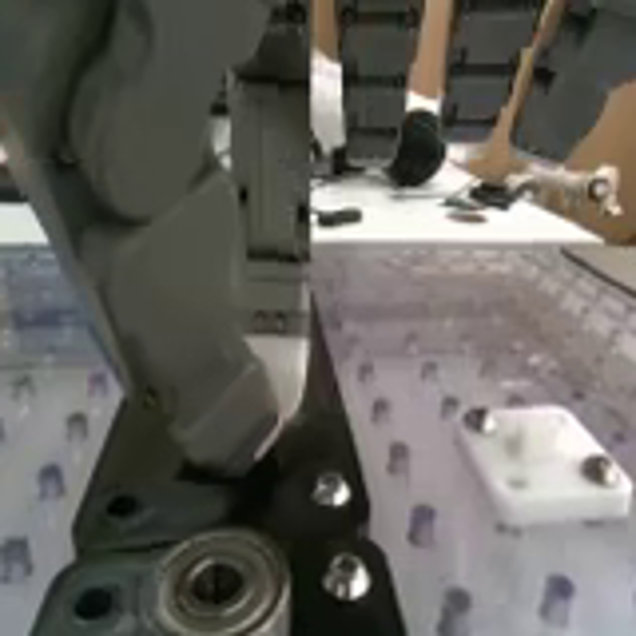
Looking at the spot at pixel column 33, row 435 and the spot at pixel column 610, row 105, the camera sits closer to the spot at pixel column 33, row 435.
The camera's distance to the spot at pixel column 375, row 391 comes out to 7.7 inches.
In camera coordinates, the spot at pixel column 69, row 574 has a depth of 4.4 inches.
